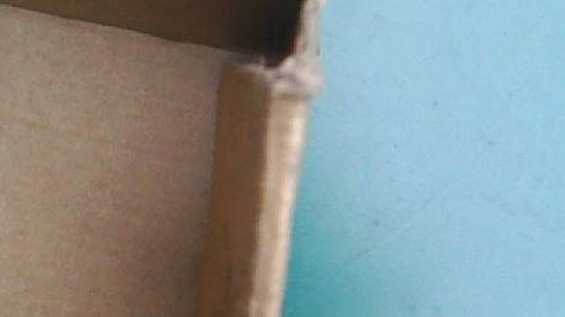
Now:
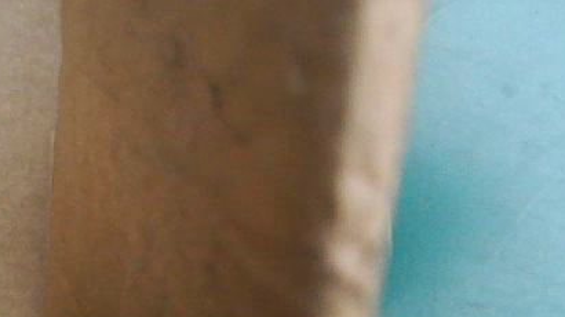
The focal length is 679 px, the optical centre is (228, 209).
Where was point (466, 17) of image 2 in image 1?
[387, 236]
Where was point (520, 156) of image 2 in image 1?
out of view
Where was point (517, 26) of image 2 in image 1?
[420, 246]
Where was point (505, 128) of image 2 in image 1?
[411, 313]
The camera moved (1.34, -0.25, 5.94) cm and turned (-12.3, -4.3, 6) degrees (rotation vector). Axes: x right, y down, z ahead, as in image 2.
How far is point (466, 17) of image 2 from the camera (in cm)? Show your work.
In image 1: (387, 236)
Lens distortion: small
With the camera's turn undone = (387, 236) rotated by (12.3, 4.3, -6) degrees = (439, 68)
Parallax in y = 68 − 17 = 51 px
Pixels from centre = 68 − 209 = -141 px
Depth = (focal length × move down − pixels from centre × move ahead) ÷ parallax = (679 × (-0.25) − (-141) × 5.94) ÷ 51 = (-169.75 − (-837.54)) ÷ 51 = 667.79 ÷ 51 = 13.1 cm
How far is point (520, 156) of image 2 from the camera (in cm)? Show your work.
In image 1: out of view, so can't triangulate
Estimated depth ≈ 14.2 cm
